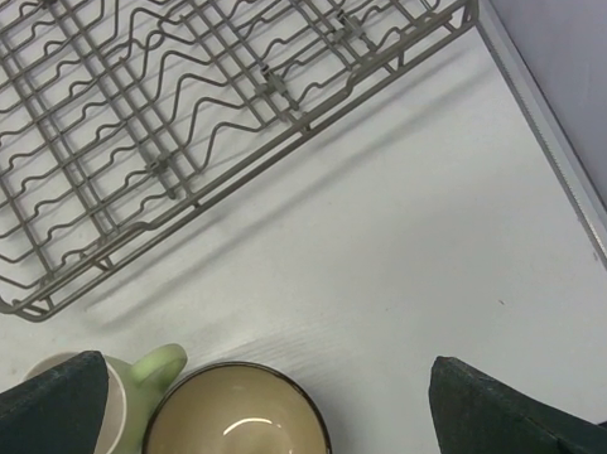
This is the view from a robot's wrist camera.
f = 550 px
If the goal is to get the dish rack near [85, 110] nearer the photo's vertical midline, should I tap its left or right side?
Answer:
Left
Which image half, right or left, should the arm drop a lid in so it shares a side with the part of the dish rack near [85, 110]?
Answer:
Left
